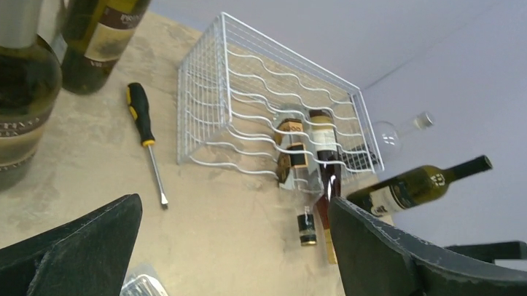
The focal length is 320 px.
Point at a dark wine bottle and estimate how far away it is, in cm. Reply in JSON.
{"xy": [416, 187], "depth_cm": 63.0}
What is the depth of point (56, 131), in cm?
40.4
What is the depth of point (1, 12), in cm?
17.3
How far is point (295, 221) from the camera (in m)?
0.614
